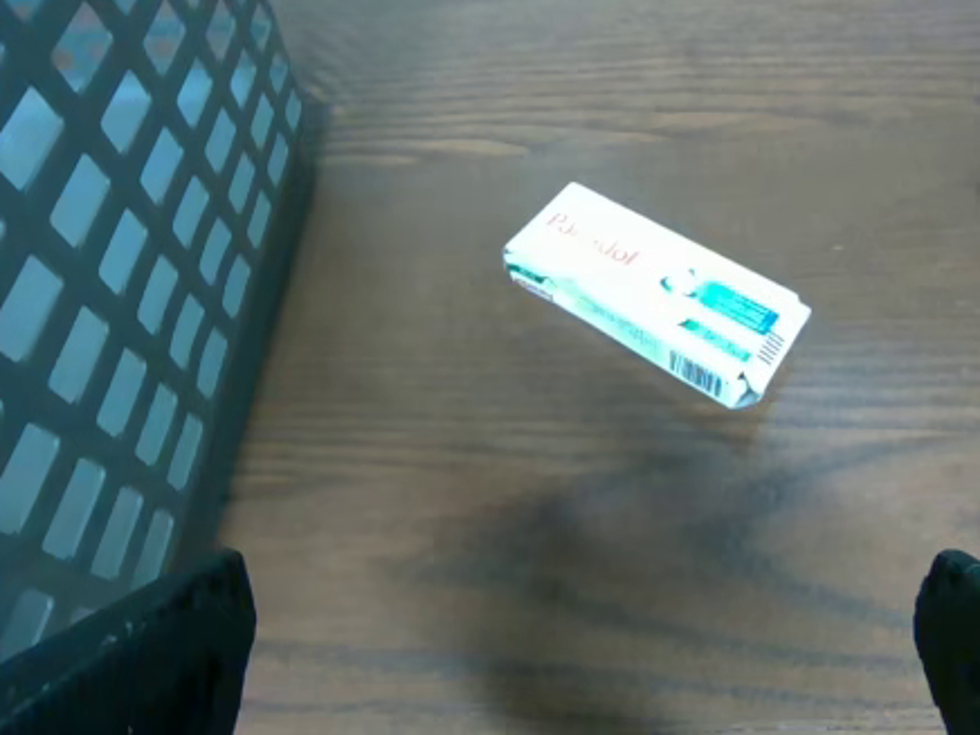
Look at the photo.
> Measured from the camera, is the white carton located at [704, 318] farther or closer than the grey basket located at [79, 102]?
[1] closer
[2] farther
2
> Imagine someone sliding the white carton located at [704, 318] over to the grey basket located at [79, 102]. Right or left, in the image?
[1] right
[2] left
2
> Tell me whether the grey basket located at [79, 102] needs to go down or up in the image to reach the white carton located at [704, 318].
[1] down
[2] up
1
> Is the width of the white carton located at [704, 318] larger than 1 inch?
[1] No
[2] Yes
2
